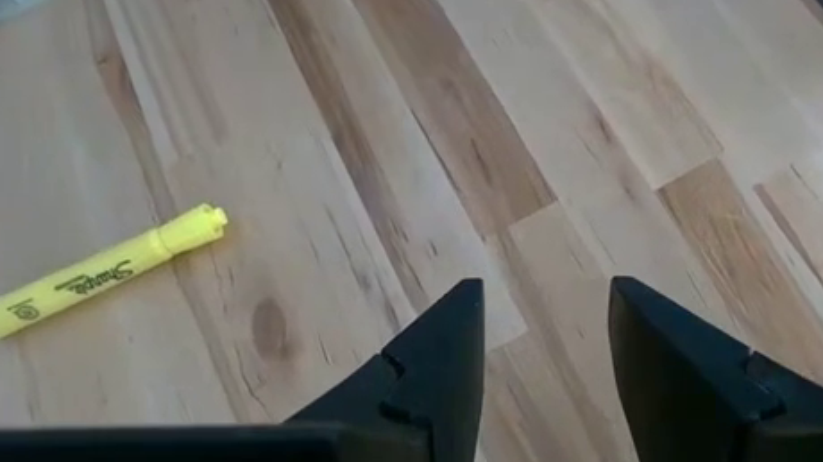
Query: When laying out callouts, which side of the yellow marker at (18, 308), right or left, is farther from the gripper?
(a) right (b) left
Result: (b) left
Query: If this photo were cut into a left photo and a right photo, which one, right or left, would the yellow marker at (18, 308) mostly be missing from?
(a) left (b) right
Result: (b) right
